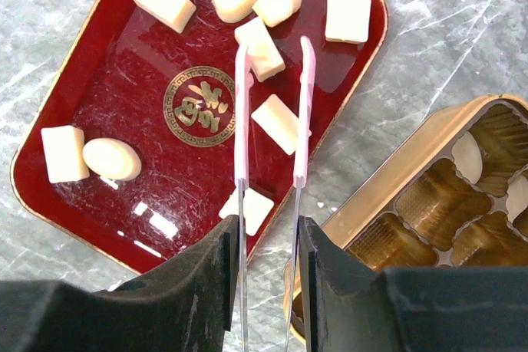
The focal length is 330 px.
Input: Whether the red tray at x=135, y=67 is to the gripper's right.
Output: No
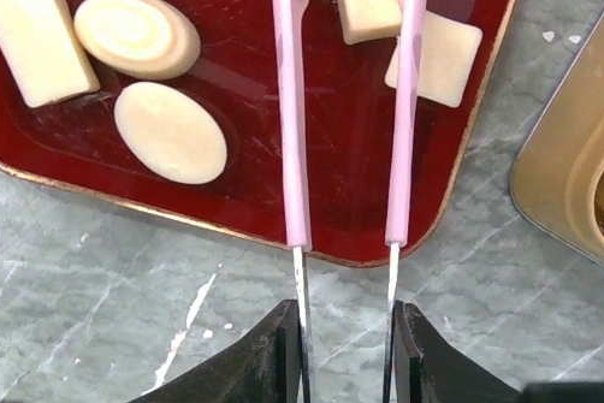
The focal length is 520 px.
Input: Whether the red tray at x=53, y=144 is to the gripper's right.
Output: No
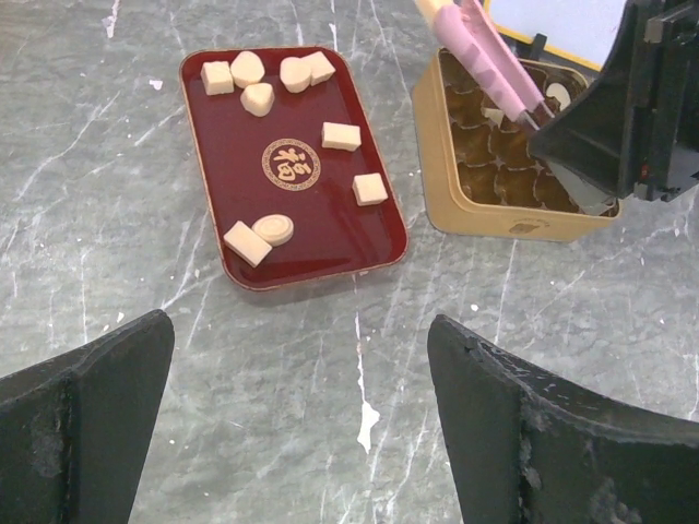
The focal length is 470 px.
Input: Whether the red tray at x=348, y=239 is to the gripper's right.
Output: Yes
